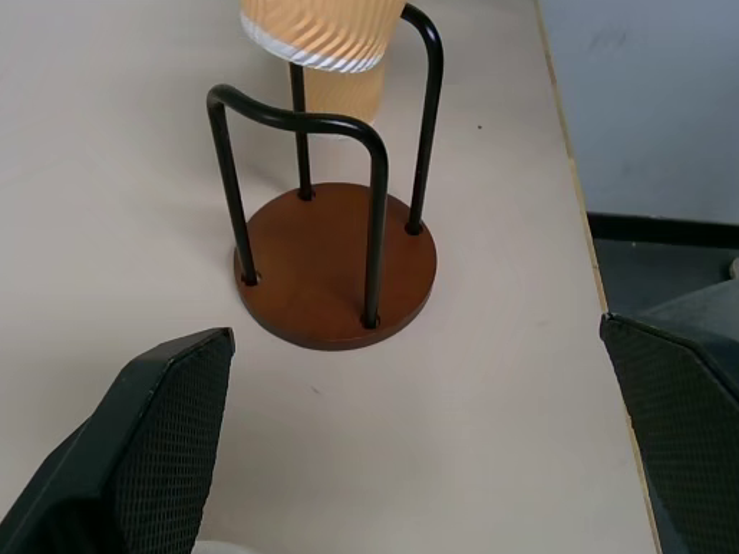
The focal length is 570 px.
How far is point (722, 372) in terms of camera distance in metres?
0.074

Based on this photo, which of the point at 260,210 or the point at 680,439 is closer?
the point at 680,439

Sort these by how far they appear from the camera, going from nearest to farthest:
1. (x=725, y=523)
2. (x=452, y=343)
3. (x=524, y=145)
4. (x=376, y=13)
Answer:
(x=725, y=523) → (x=376, y=13) → (x=452, y=343) → (x=524, y=145)

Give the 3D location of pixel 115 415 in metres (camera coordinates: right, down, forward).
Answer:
(-0.031, 0.017, 0.069)

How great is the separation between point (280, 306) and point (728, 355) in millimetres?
206

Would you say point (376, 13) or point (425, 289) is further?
point (425, 289)

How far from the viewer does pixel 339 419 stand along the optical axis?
0.240 meters

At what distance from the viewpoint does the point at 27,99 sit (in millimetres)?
355

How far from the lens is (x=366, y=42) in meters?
0.212

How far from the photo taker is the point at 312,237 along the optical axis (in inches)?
11.30

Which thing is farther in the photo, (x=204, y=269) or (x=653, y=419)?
(x=204, y=269)

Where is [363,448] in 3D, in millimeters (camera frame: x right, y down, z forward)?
(-2, 71, 233)

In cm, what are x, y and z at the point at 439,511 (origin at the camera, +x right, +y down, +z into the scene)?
(2.7, 9.2, 22.2)

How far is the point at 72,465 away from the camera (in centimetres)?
6.2

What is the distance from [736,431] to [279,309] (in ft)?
0.693

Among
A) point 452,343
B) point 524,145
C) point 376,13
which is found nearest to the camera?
point 376,13

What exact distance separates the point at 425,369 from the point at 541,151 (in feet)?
0.540

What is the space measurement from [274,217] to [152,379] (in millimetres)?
225

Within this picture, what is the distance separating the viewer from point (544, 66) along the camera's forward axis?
1.280 ft

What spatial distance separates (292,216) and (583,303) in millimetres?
153

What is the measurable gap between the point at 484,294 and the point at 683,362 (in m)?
0.200

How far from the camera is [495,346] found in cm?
26.5

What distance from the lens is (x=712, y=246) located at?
1.032 metres
